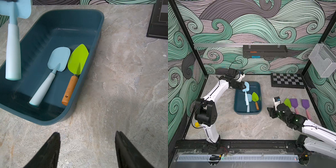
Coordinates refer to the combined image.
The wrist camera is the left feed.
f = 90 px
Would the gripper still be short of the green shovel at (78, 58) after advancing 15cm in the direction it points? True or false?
true
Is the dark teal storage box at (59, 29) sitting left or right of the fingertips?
left
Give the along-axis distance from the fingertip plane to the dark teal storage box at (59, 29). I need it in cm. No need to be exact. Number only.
39
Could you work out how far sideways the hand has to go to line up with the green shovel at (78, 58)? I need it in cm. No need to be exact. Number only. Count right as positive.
-2
